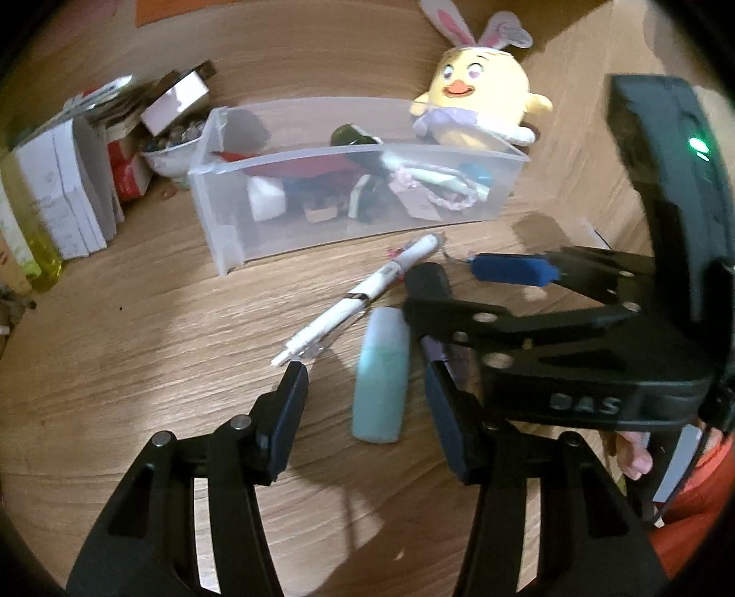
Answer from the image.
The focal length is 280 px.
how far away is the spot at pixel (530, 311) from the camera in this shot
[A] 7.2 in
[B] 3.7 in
A
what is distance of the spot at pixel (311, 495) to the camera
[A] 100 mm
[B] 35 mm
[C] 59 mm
A
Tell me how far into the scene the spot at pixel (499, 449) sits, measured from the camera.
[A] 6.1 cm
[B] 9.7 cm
A
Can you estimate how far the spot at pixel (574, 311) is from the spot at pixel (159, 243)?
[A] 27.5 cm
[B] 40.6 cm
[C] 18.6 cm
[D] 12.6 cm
A
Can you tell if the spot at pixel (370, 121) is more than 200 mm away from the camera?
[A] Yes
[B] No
A
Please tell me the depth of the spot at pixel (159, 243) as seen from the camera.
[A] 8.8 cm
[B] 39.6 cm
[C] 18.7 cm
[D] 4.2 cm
C
